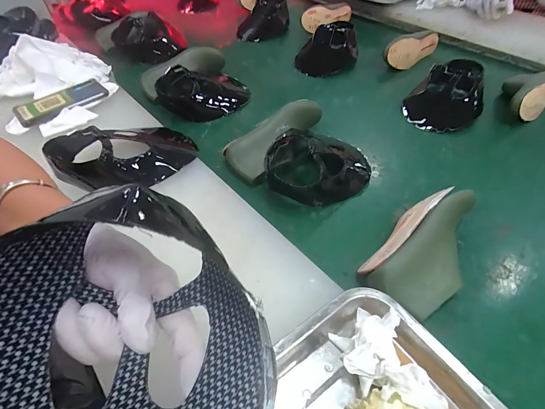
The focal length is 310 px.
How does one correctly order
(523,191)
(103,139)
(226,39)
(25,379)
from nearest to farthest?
(25,379), (103,139), (523,191), (226,39)

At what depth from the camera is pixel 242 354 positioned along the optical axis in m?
0.192

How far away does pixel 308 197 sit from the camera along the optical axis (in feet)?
1.626

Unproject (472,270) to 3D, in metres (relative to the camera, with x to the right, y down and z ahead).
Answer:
(0.274, 0.090, 0.420)

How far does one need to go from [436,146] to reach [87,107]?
674mm

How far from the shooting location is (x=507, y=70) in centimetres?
74.4

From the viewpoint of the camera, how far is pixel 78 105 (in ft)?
1.945

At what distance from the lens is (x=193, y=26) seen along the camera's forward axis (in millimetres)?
1295

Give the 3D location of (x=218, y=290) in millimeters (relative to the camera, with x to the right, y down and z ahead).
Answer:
(-37, 58, 207)

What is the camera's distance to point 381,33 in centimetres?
98.8

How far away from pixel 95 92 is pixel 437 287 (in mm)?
702

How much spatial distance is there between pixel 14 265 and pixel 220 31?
1.311 metres

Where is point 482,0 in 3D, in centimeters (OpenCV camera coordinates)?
(54.2, -52.8, 79.3)

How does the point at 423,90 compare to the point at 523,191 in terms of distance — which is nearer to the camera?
the point at 523,191

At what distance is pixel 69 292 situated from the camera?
18.5 centimetres

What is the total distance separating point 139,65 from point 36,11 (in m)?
0.294

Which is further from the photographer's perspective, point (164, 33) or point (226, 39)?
point (226, 39)

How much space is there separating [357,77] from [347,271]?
56.4 centimetres

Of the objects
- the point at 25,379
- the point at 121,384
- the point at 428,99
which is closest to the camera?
the point at 25,379

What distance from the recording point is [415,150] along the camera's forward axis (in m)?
0.590

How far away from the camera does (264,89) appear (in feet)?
2.670

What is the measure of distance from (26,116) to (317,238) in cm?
58.9

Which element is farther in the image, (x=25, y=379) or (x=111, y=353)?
(x=111, y=353)
